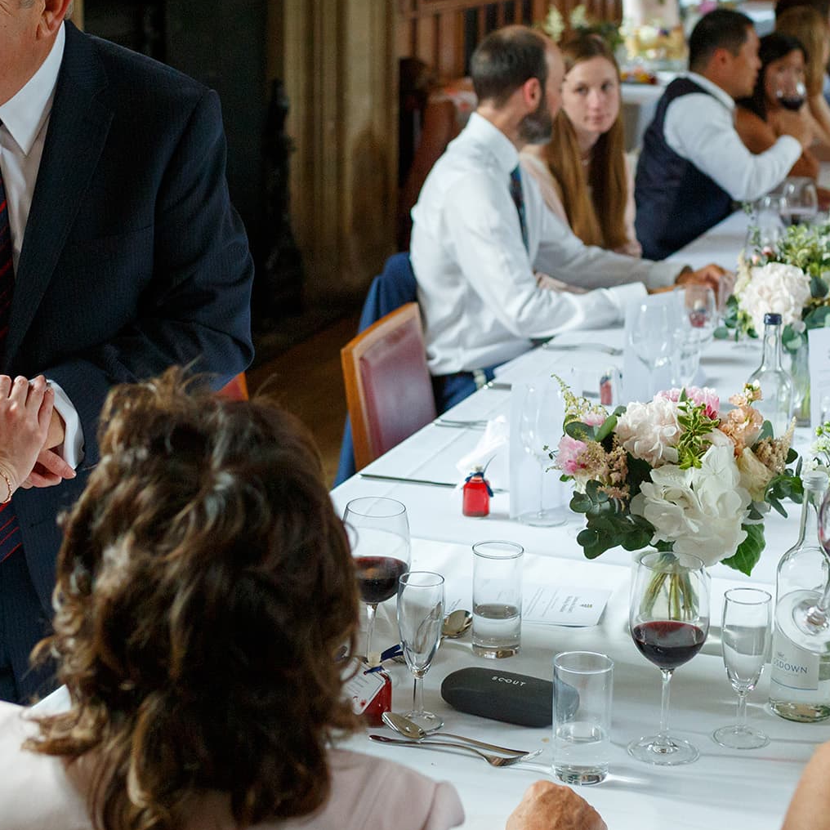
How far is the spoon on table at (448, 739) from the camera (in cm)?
193.0
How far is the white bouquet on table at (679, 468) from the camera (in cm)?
206.6
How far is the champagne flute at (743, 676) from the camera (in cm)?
191.6
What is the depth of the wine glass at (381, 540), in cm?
204.7
